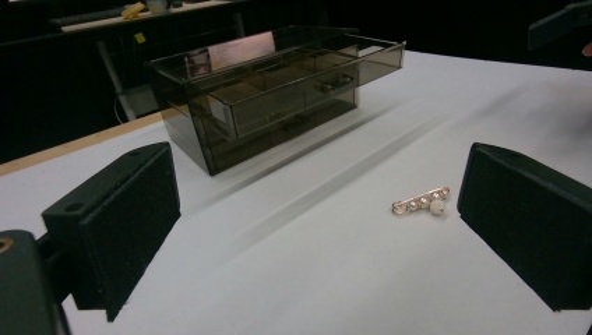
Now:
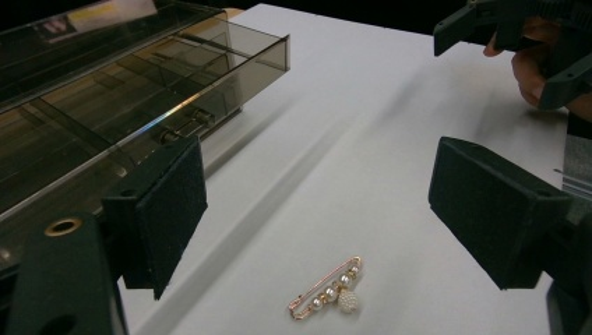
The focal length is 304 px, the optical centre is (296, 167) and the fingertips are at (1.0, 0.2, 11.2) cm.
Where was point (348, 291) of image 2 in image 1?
[438, 202]
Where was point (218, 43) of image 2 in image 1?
[349, 54]
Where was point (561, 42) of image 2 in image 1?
out of view
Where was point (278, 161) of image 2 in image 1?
[385, 135]
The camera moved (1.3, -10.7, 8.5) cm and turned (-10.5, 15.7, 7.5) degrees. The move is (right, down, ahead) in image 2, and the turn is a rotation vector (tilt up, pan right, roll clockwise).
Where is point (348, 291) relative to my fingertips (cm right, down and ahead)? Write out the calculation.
In image 1: (438, 202)
Lens distortion: small
With the camera's turn undone = (438, 202) rotated by (10.5, -15.7, -7.5) degrees = (346, 133)
Parallax in y = 133 - 291 = -158 px
Pixels from centre = 133 - 167 = -34 px
Depth = (focal length * move down - pixels from centre * move ahead) / parallax = (304 * (-10.7) - (-34) * 8.5) / (-158) = (-3252.8 - (-289)) / (-158) = -2963.8 / (-158) = 18.8 cm
Right of the camera = (x - centre x) * depth / focal length = (348 - 296) * 18.8 / 304 = 3.2 cm
Down from the camera = (y - centre y) * depth / focal length = (291 - 167) * 18.8 / 304 = 7.7 cm
From the fingertips = (right, down, depth) - fingertips = (3.2, 7.7, 18.8) - (1.0, 0.2, 11.2) = (2.2, 7.5, 7.6) cm
Is that point where the fingertips would close? no
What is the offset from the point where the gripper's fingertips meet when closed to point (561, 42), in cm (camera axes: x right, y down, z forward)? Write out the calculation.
In image 1: out of view, so can't triangulate
Depth by eye ~ 23.9 cm
Right of the camera ~ 21.1 cm
Down from the camera ~ -9.9 cm
From the fingertips = (right, down, depth) - fingertips = (21.1, -9.9, 23.9) - (1.0, 0.2, 11.2) = (20.1, -10.1, 12.7) cm
Is that point where the fingertips would close? no
